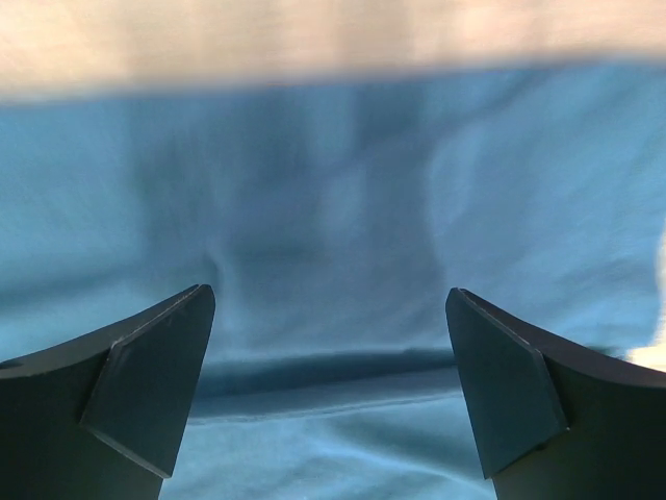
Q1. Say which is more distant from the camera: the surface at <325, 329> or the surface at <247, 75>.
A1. surface at <325, 329>

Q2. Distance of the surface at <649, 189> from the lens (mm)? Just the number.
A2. 161

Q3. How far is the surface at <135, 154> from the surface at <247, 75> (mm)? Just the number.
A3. 50

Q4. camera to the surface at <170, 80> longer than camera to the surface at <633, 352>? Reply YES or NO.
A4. NO

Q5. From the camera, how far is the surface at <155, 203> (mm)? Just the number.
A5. 155

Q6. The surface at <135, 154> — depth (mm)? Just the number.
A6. 149

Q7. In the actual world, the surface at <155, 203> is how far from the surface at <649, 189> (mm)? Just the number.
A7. 194

